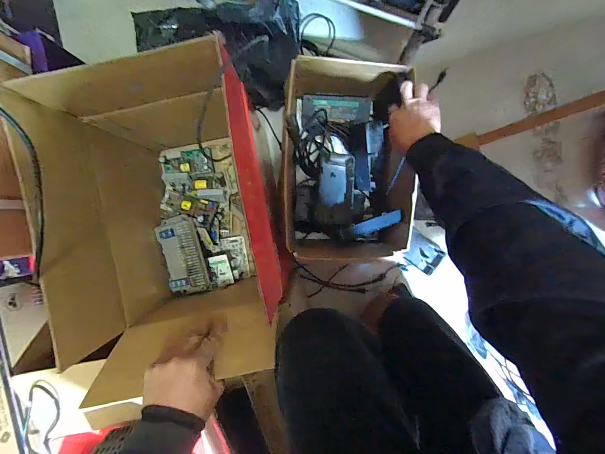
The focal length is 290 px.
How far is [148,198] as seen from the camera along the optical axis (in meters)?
0.656

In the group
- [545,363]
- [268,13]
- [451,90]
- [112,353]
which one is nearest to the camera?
[545,363]

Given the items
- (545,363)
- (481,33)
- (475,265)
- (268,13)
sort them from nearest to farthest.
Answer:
1. (545,363)
2. (475,265)
3. (268,13)
4. (481,33)

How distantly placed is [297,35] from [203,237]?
0.518 metres

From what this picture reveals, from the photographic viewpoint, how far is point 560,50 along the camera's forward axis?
70.4 centimetres

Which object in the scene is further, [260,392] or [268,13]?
[268,13]

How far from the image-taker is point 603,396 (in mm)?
178

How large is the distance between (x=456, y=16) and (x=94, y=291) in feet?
3.538

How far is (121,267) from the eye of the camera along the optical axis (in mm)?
533

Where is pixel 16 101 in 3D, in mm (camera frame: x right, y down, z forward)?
(-366, -161, 368)

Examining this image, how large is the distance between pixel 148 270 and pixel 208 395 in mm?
348

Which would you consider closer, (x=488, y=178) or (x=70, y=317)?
(x=488, y=178)

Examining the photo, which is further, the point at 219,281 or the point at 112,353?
the point at 219,281

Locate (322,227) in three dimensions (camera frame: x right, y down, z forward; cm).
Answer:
(4.8, 0.2, 69.8)

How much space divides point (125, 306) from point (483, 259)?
55.6 centimetres

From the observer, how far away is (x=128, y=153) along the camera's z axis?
23.55 inches

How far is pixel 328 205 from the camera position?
2.184ft

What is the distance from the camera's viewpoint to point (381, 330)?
69.9cm

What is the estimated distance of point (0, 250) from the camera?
0.370 m

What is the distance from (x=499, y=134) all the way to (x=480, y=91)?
231 mm

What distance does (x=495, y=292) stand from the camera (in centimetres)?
26.0

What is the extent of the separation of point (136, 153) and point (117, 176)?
3.14 inches

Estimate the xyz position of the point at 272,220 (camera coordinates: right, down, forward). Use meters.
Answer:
(-0.066, -0.014, 0.617)
